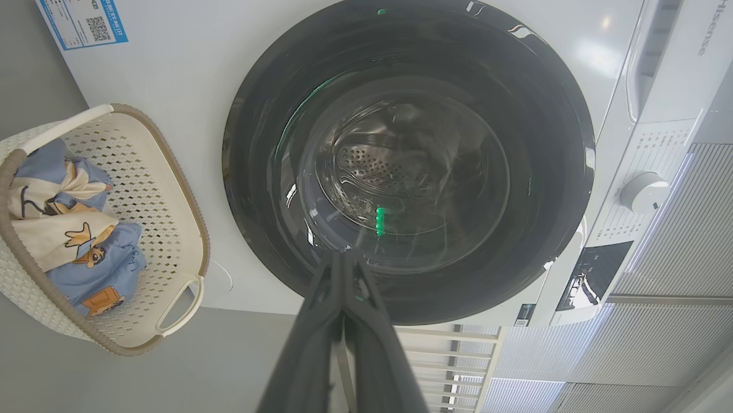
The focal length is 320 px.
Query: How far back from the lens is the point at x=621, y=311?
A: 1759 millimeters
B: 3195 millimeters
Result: A: 1759 millimeters
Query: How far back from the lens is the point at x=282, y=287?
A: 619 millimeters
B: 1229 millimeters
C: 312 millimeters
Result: A: 619 millimeters
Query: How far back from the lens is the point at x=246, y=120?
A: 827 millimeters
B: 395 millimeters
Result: B: 395 millimeters
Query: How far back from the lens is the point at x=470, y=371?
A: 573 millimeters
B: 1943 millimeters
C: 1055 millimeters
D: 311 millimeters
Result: B: 1943 millimeters
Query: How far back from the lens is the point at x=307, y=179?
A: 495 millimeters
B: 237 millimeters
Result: A: 495 millimeters
